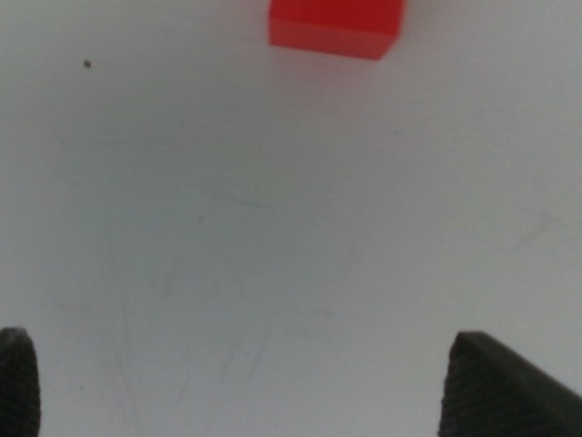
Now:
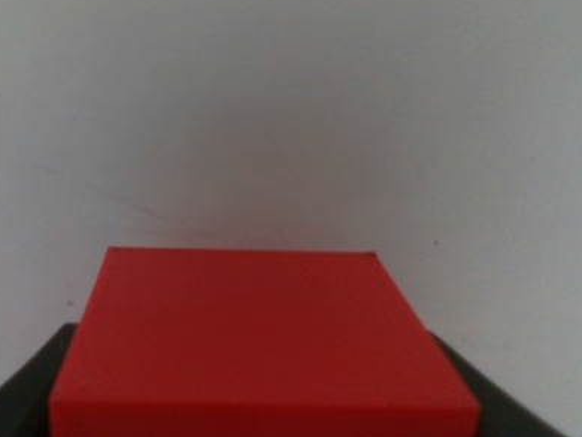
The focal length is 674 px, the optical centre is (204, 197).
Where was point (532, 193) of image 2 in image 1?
out of view
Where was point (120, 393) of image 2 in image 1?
moved
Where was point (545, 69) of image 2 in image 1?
out of view
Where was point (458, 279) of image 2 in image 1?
out of view
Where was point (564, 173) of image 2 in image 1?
out of view
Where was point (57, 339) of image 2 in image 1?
on the gripper
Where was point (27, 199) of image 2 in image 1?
out of view
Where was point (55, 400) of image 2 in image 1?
on the gripper
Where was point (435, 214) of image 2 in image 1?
out of view
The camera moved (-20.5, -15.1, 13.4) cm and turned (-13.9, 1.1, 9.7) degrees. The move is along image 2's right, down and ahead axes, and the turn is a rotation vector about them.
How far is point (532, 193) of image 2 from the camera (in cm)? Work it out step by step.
Same point in image 1: out of view, so can't triangulate
Estimated depth ≈ 14.7 cm
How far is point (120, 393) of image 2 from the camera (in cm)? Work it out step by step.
Same point in image 1: it moved, so can't triangulate
Estimated depth ≈ 8.4 cm
